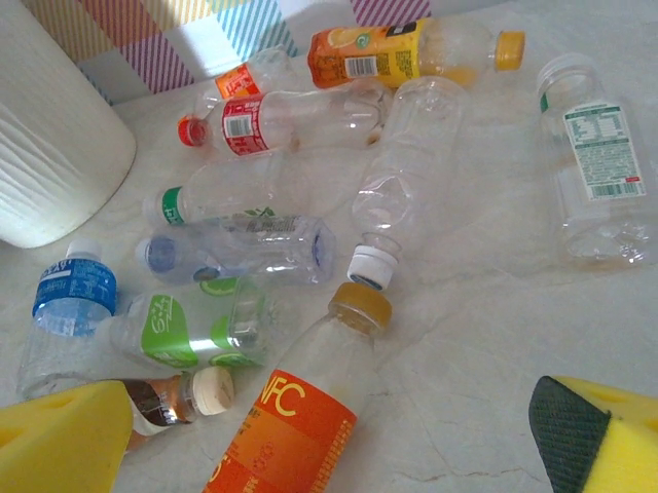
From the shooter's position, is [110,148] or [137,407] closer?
[137,407]

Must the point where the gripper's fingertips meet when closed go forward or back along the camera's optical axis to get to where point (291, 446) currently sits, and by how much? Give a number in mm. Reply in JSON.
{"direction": "forward", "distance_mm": 114}

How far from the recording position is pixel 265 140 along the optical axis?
15.56 inches

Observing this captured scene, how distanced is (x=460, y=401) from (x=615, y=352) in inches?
3.56

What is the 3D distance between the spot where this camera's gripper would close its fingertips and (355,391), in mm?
161

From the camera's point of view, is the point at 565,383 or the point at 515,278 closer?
the point at 565,383

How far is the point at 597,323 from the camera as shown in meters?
0.24

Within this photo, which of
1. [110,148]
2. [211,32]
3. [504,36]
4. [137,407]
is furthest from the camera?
[211,32]

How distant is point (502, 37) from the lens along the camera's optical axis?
0.34m

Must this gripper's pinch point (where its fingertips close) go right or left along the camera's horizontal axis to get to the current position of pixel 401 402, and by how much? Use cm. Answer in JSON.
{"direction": "right", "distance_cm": 4.7}

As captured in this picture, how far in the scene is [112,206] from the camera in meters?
0.50

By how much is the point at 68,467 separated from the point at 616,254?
285 mm

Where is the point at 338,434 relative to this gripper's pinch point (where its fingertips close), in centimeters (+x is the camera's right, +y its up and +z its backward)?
(0.6, -6.7, -12.7)

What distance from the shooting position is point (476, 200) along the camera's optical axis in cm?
31.3

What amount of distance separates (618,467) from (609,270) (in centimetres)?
22.5

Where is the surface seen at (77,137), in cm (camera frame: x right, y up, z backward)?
(-28.5, 12.8, -46.2)

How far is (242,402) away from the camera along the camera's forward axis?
293 millimetres

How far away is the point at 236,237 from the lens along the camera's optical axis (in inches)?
12.48

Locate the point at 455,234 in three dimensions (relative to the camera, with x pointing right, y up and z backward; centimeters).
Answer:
(9.9, 1.0, -30.4)

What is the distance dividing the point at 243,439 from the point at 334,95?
0.962 ft

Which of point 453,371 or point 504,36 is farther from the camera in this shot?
point 504,36

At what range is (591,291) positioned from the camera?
0.25 metres

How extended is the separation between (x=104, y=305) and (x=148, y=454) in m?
0.14

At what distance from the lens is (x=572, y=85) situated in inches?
11.18

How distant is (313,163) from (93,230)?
289mm

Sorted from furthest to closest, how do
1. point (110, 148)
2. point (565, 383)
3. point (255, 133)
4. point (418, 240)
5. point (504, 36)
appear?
1. point (110, 148)
2. point (255, 133)
3. point (504, 36)
4. point (418, 240)
5. point (565, 383)

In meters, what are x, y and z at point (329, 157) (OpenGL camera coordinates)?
(0.005, 0.090, -0.403)
